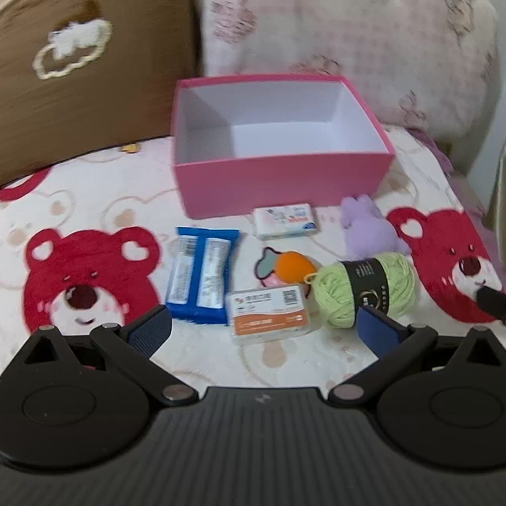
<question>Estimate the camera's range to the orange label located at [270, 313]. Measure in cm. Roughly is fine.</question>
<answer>32 centimeters</answer>
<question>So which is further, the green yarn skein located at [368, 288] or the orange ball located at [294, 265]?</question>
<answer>the orange ball</answer>
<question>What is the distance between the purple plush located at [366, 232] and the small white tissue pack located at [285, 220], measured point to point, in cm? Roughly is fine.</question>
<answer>11 centimeters</answer>
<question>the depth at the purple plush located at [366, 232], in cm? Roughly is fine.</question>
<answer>38 centimeters</answer>
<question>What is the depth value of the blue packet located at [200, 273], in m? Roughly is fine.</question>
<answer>0.35 meters</answer>
